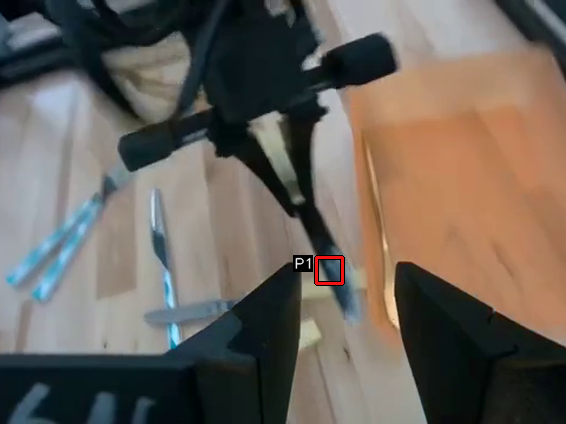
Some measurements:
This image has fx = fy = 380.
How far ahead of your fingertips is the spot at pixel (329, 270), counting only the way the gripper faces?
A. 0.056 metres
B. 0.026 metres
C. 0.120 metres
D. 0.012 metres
C.
